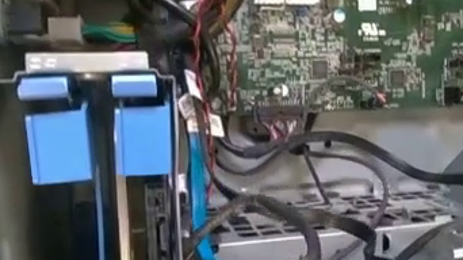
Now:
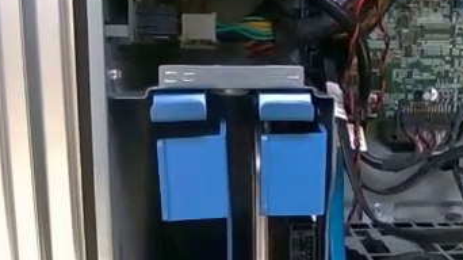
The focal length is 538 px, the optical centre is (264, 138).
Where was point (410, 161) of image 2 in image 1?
[268, 148]
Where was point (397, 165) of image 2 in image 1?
[257, 153]
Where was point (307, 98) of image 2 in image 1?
[152, 78]
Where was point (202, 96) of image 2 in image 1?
[64, 79]
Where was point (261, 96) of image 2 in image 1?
[114, 77]
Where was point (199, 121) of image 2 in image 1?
[62, 98]
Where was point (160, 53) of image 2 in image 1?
[30, 49]
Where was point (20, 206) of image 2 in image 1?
out of view
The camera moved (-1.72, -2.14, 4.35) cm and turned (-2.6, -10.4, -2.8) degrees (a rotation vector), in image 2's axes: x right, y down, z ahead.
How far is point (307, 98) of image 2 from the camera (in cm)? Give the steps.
In image 1: (152, 78)
Lens distortion: small
With the camera's turn undone = (152, 78) rotated by (2.6, 10.4, 2.8) degrees = (254, 52)
Disparity in x = 254 - 307 = -53 px
Pixels from centre = 254 - 264 = -10 px
Depth = (focal length * move right - pixels from centre * move ahead) / disparity = (538 * (-1.72) - (-10) * 4.35) / (-53) = (-925.36 - (-43.5)) / (-53) = -881.86 / (-53) = 16.6 cm
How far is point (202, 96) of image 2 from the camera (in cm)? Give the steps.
In image 1: (64, 79)
Lens distortion: small
With the camera's turn undone = (64, 79) rotated by (2.6, 10.4, 2.8) degrees = (172, 51)
Disparity in y = 51 - 96 = -45 px
Pixels from centre = 51 - 138 = -87 px
Depth = (focal length * move down - pixels from centre * move ahead) / disparity = (538 * (-2.14) - (-87) * 4.35) / (-45) = (-1151.32 - (-378.45)) / (-45) = -772.87 / (-45) = 17.2 cm
